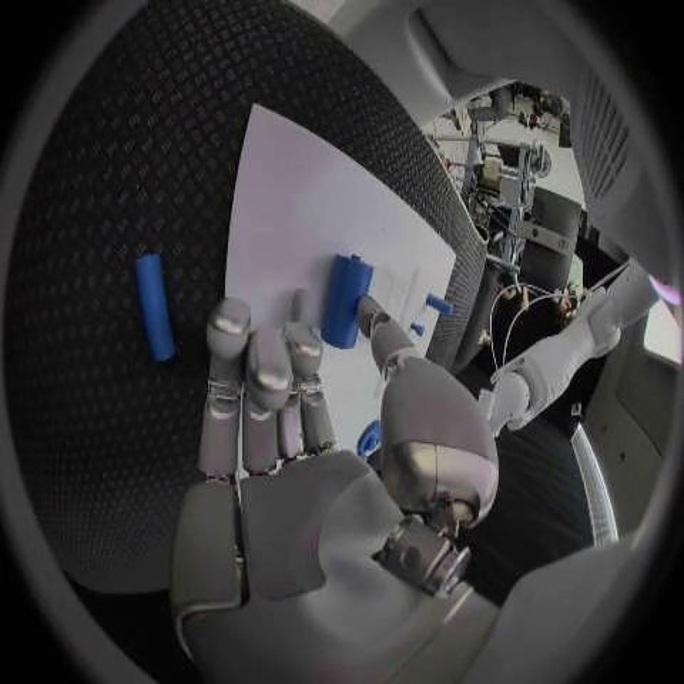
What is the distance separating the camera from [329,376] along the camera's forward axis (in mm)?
215

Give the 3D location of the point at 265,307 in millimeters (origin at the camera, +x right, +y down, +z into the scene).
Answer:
(-55, -21, 140)

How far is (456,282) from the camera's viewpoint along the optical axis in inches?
15.41

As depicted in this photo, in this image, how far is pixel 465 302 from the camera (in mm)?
495

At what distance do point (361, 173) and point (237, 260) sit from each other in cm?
12.1

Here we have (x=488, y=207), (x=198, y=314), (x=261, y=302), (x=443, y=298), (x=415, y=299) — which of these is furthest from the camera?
(x=488, y=207)

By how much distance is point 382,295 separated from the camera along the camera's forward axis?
8.61 inches

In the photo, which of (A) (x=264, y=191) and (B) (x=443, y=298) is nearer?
(A) (x=264, y=191)

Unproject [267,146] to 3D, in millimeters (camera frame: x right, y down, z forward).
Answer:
(-46, -101, 94)

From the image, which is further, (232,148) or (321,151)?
(321,151)

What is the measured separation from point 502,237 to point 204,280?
1845mm

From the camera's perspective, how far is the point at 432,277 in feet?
0.93

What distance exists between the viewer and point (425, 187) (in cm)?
21.1

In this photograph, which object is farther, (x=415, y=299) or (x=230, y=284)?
(x=415, y=299)

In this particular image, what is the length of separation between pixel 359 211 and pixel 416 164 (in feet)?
0.37

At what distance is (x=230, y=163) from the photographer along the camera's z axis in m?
0.09

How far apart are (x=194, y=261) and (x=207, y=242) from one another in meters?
0.01

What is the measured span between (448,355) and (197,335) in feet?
2.10

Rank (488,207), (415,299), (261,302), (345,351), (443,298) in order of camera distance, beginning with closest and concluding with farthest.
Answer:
1. (261,302)
2. (345,351)
3. (415,299)
4. (443,298)
5. (488,207)

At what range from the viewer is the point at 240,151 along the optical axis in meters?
0.09

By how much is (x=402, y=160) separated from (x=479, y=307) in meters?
1.22

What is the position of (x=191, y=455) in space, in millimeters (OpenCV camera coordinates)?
(-138, 87, 135)

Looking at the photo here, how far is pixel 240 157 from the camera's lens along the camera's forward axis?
9.0 cm
